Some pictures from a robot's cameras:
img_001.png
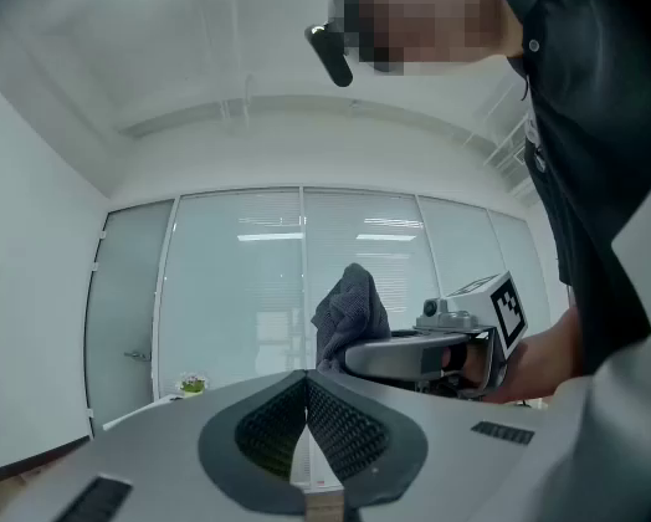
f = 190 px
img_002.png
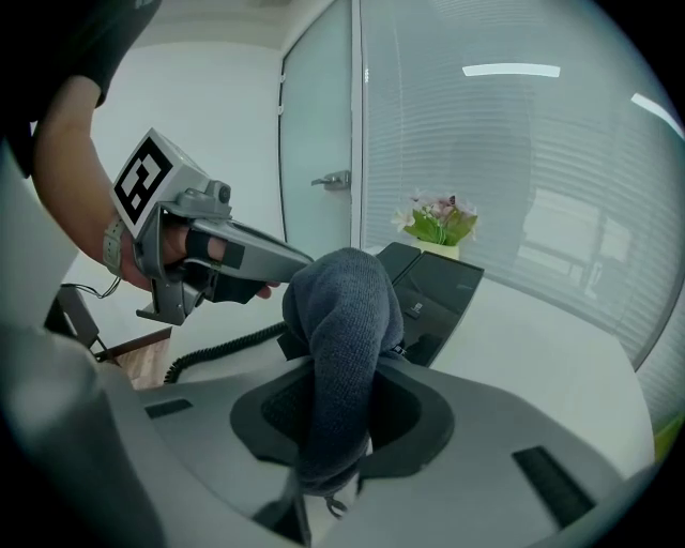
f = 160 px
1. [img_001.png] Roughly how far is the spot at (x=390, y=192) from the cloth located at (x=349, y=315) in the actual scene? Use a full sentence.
The straight-line distance between the spot at (x=390, y=192) and the cloth located at (x=349, y=315) is 1.72 metres.
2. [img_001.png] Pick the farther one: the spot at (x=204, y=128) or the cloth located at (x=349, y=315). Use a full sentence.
Of the pair the spot at (x=204, y=128) and the cloth located at (x=349, y=315), the one farther out is the spot at (x=204, y=128).
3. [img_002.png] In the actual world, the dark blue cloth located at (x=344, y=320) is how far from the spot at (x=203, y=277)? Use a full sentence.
The distance from the dark blue cloth located at (x=344, y=320) to the spot at (x=203, y=277) is 0.15 metres.
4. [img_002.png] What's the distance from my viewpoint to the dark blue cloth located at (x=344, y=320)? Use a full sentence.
The photo places the dark blue cloth located at (x=344, y=320) at a depth of 0.08 metres.
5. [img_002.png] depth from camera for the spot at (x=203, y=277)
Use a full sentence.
The camera sees the spot at (x=203, y=277) at a depth of 0.13 metres.
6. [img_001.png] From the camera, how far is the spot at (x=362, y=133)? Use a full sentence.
Along the camera's viewing axis, the spot at (x=362, y=133) is 1.89 metres out.
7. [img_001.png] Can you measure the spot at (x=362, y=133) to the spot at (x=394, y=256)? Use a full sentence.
The vector from the spot at (x=362, y=133) to the spot at (x=394, y=256) has a length of 1.45 metres.
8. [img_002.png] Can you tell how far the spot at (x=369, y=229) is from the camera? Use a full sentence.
The range from the camera to the spot at (x=369, y=229) is 0.66 metres.
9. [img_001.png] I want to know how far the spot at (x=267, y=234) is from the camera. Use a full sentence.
The distance from the camera to the spot at (x=267, y=234) is 1.33 metres.
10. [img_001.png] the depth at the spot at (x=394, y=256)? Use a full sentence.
Looking through the camera, the spot at (x=394, y=256) is about 1.41 metres away.
